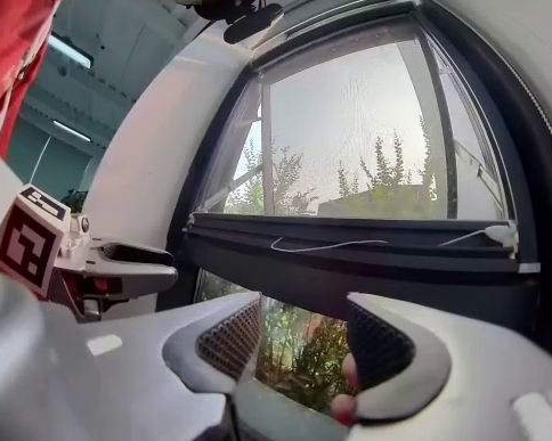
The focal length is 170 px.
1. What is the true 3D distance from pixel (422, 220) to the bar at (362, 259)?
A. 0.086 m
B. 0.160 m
A. 0.086 m
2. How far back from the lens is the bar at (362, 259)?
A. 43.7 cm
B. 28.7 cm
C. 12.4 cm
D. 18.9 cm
D. 18.9 cm
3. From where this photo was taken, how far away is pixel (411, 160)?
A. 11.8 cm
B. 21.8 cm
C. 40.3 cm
C. 40.3 cm
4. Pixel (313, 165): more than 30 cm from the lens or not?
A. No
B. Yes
B. Yes
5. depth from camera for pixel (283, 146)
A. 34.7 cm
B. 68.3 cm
B. 68.3 cm
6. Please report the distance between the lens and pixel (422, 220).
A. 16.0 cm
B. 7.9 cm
A. 16.0 cm
